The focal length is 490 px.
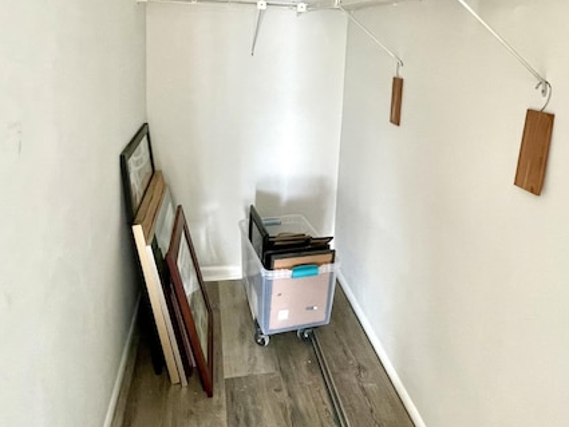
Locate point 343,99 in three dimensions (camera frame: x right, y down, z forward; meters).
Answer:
(0.35, -0.68, 2.90)

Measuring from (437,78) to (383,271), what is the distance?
0.98m

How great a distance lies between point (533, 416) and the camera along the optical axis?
1298 millimetres

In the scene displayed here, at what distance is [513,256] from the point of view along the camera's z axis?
1.34m

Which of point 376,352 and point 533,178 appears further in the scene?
point 376,352

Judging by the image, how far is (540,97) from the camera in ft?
3.92

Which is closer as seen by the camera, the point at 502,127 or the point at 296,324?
the point at 502,127

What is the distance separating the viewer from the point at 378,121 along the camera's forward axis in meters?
2.35

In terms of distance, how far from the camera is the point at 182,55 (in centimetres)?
268

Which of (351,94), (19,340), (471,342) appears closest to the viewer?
(19,340)

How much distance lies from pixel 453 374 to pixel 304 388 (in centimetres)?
76

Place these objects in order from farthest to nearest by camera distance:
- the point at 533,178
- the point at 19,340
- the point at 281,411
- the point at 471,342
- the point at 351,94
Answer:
the point at 351,94 → the point at 281,411 → the point at 471,342 → the point at 533,178 → the point at 19,340

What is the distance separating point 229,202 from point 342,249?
0.75m

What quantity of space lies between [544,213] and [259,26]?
1977mm

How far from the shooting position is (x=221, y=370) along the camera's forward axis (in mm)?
2365

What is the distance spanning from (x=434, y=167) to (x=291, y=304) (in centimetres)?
100

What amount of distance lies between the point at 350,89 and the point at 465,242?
1440 millimetres

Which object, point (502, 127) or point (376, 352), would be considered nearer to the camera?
point (502, 127)

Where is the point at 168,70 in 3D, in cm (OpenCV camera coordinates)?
(-63, -79, 269)

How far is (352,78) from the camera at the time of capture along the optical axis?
271 centimetres

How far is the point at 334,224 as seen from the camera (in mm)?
3169

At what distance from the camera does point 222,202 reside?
9.88 feet

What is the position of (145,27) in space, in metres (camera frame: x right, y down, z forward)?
(-0.72, -0.97, 2.55)
